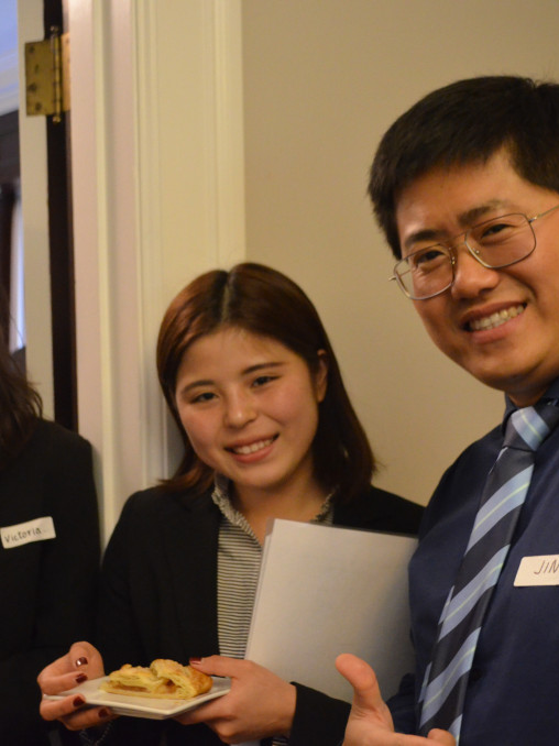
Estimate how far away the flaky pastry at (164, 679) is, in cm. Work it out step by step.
Opposite edges: (106, 677), (212, 684)
Physical size ≈ 14.8 cm
Size in the image = √((212 - 106)² + (684 - 677)²) = 106 px
Focal length ≈ 990 px
Distance = focal length · physical size / size in the image = 990 · 14.8 / 106 = 138.2 cm
